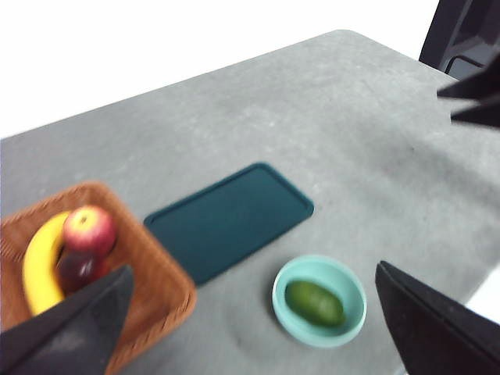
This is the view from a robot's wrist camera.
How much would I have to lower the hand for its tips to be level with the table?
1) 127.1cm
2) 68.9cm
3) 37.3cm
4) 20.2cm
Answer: 3)
